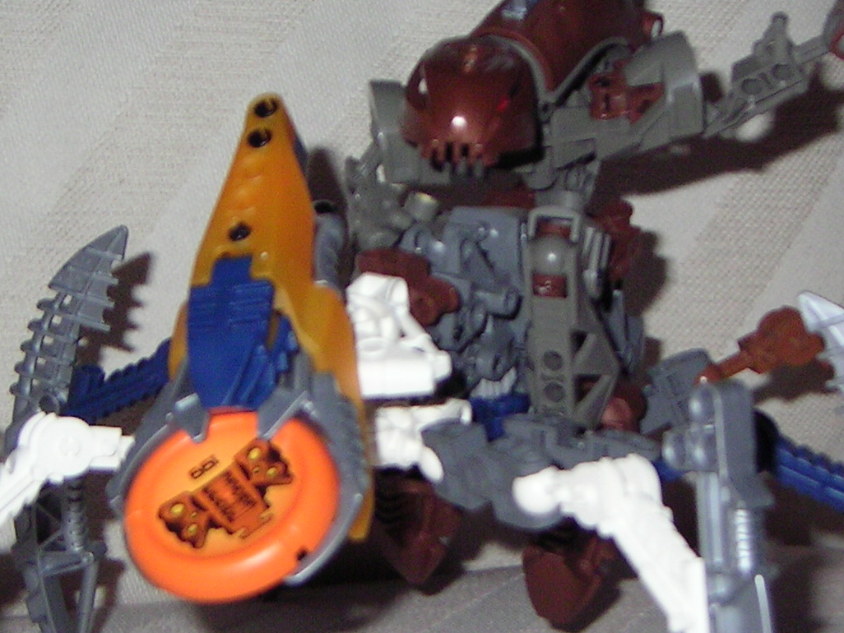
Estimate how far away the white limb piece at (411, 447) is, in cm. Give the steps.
Endpoints: (374, 418), (471, 418)
Real size ≈ 2.1 cm
Size in pixels = 471 − 374 = 97 px
Focal length ≈ 1890 px
Depth = focal length × real size ÷ size in pixels = 1890 × 2.1 ÷ 97 = 40.9 cm
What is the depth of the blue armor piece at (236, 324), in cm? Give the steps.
Endpoints: (242, 256), (242, 408)
Real size ≈ 2.9 cm
Size in pixels = 408 − 256 = 152 px
Depth = focal length × real size ÷ size in pixels = 1890 × 2.9 ÷ 152 = 36.1 cm
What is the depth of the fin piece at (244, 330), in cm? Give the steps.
Endpoints: (242, 256), (242, 408)
Real size ≈ 2.9 cm
Size in pixels = 408 − 256 = 152 px
Depth = focal length × real size ÷ size in pixels = 1890 × 2.9 ÷ 152 = 36.1 cm
